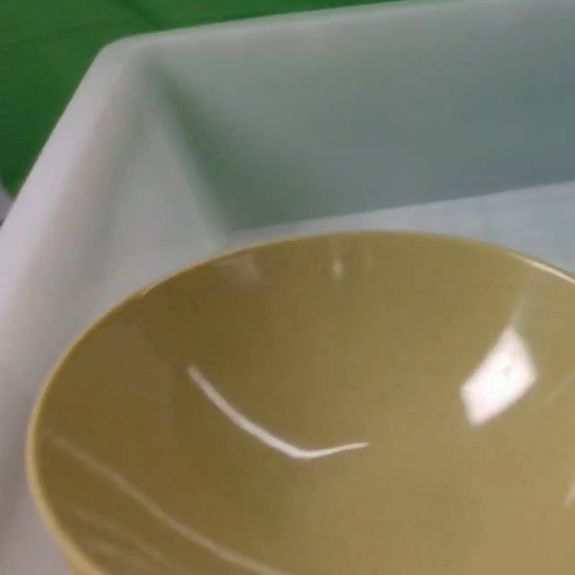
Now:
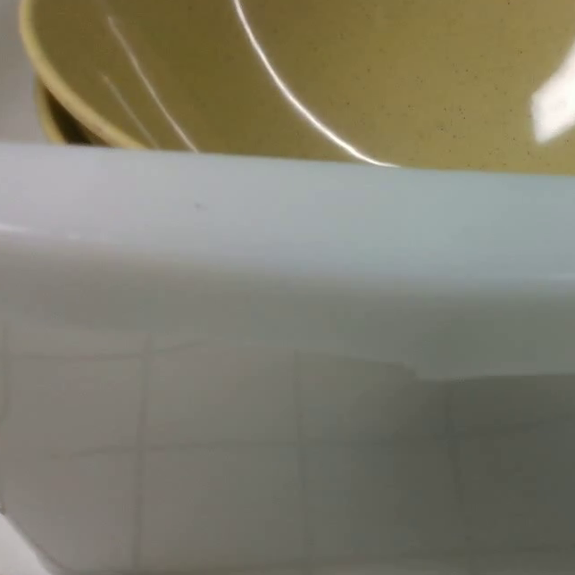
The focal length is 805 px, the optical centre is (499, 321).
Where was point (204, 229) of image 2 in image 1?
out of view
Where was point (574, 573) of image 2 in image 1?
out of view
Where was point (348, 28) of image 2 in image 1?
[322, 320]
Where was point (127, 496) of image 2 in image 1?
out of view
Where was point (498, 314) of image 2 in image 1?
out of view
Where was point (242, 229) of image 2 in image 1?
out of view
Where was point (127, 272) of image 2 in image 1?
out of view
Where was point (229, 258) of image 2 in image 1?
out of view
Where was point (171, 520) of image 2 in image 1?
out of view
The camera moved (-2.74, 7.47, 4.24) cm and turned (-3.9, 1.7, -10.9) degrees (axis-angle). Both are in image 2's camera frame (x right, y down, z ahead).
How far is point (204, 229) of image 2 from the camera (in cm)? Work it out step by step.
In image 1: out of view, so can't triangulate
Depth: about 11.3 cm
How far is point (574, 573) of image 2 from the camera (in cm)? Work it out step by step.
In image 1: out of view, so can't triangulate
Depth: about 22.5 cm
